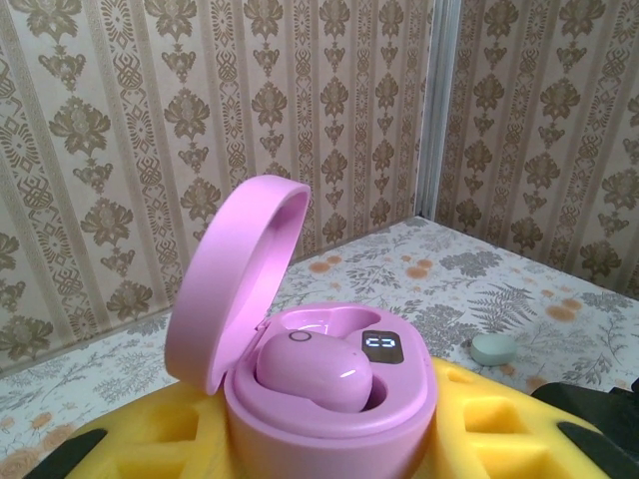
**Question:** where is the glossy pink earbud relative to the camera? answer as x, y, z in cm, using x right, y down, z forward.
**Answer:** (-0.1, 2.1, 6.4)

**Question:** Find the dark display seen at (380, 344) in the camera frame (x right, y down, z forward) and report its coordinates in cm.
**Answer:** (1.2, 2.2, 8.3)

